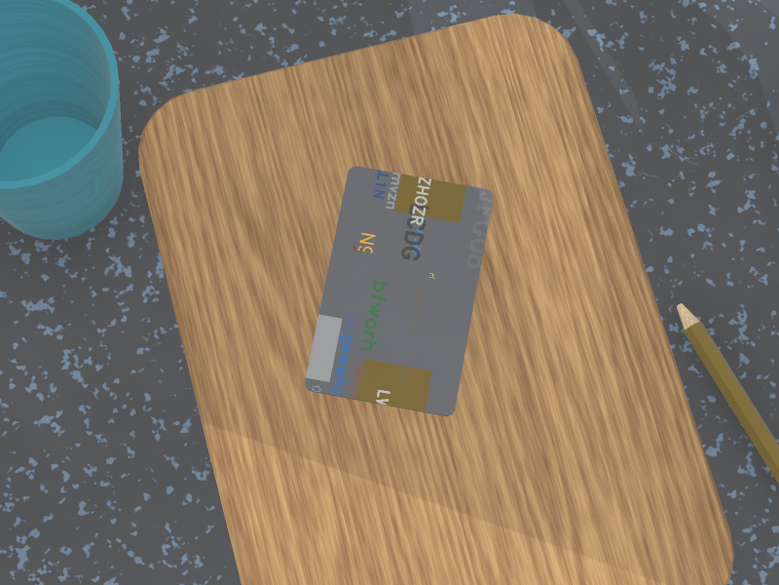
Point (x=643, y=544) and the card at (x=399, y=291) are 12 centimeters apart.
The estimated distance from point (x=537, y=115) to point (x=175, y=322) is 21 centimeters.
Going straight from point (x=479, y=389) to point (x=284, y=482) covers 8 centimeters.
